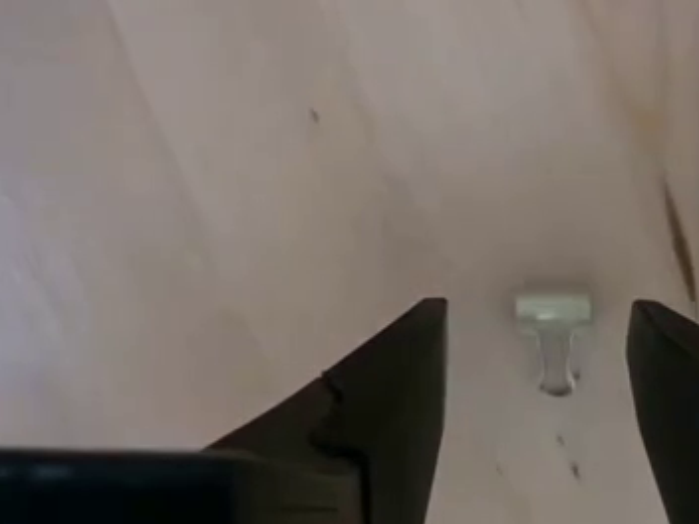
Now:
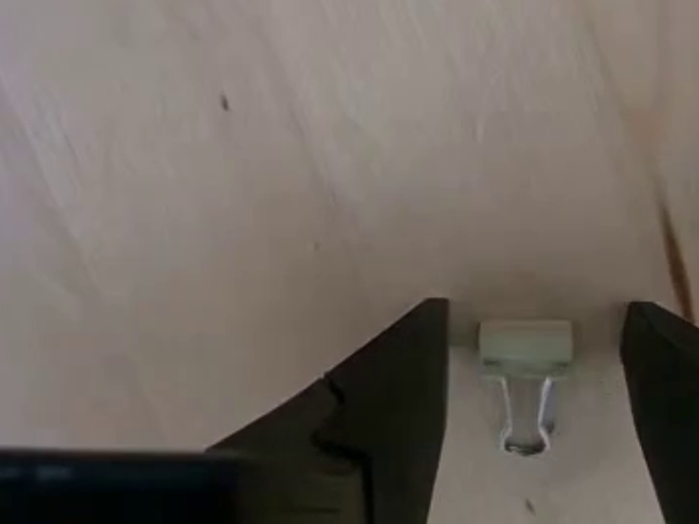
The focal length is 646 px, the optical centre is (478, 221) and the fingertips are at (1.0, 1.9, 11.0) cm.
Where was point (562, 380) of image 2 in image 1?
[585, 334]
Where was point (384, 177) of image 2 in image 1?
[438, 175]
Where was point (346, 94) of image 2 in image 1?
[407, 107]
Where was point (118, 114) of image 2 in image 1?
[235, 125]
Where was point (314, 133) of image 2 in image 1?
[383, 140]
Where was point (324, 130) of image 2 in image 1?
[391, 137]
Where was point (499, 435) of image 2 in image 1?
[533, 379]
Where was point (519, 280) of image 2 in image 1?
[546, 257]
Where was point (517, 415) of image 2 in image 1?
[548, 363]
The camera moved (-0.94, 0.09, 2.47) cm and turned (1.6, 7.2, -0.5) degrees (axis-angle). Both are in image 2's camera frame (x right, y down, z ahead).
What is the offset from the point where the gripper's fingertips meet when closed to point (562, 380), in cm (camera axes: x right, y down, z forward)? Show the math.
In image 1: (585, 334)
Lens distortion: small
With the camera's turn undone = (585, 334) rotated by (-1.6, -7.2, 0.5) degrees = (502, 352)
Disparity in x = 502 - 562 = -60 px
Pixels from centre = 502 - 478 = 24 px
Depth = (focal length × move right - pixels from centre × move ahead) / disparity = (646 × (-0.94) - 24 × 2.47) / (-60) = (-607.24 - 59.28) / (-60) = -666.52 / (-60) = 11.1 cm
Right of the camera = (x - centre x) × depth / focal length = (562 - 478) × 11.1 / 646 = 1.4 cm
Down from the camera = (y - centre y) × depth / focal length = (380 - 221) × 11.1 / 646 = 2.7 cm
Offset = (right, down, depth) - fingertips = (1.4, 2.7, 11.1) - (1.0, 1.9, 11.0) = (0.4, 0.8, 0.1) cm
Between the fingers? yes
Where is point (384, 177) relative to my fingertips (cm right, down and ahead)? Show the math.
In image 1: (438, 175)
Lens distortion: small
With the camera's turn undone = (438, 175) rotated by (-1.6, -7.2, 0.5) degrees = (356, 192)
Disparity in x = 356 - 384 = -28 px
Pixels from centre = 356 - 478 = -122 px
Depth = (focal length × move right - pixels from centre × move ahead) / disparity = (646 × (-0.94) - (-122) × 2.47) / (-28) = (-607.24 - (-301.34)) / (-28) = -305.9 / (-28) = 10.9 cm
Right of the camera = (x - centre x) × depth / focal length = (384 - 478) × 10.9 / 646 = -1.6 cm
Down from the camera = (y - centre y) × depth / focal length = (177 - 221) × 10.9 / 646 = -0.7 cm
Offset = (right, down, depth) - fingertips = (-1.6, -0.7, 10.9) - (1.0, 1.9, 11.0) = (-2.6, -2.6, -0.1) cm
Between the fingers? no
